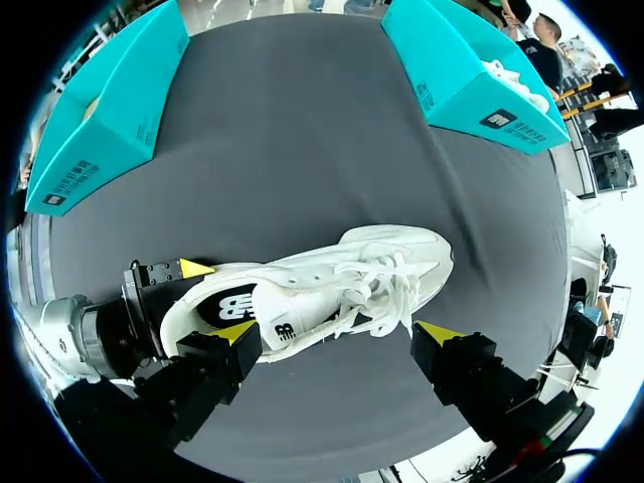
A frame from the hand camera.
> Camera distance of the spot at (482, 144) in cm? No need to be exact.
about 28 centimetres
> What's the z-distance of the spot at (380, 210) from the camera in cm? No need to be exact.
about 25 centimetres
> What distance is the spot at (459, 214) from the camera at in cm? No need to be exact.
about 27 centimetres
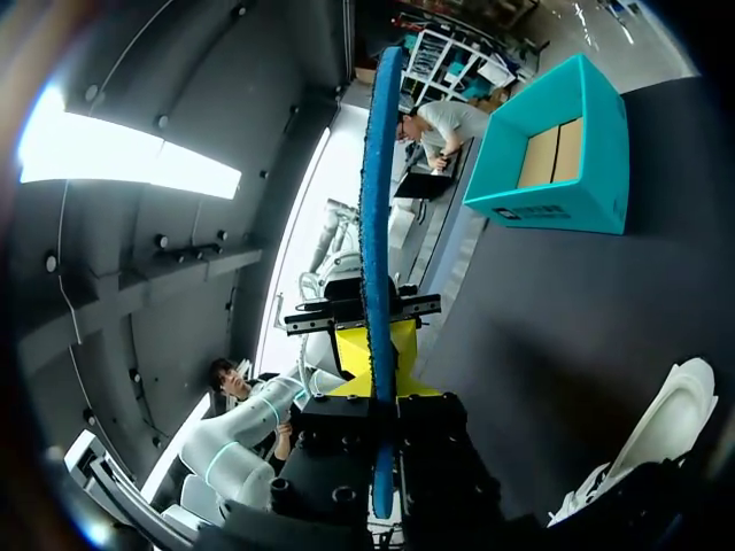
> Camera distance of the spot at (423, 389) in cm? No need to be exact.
about 9 centimetres
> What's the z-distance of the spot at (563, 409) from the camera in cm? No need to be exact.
about 25 centimetres
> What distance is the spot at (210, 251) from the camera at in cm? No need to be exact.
about 295 centimetres
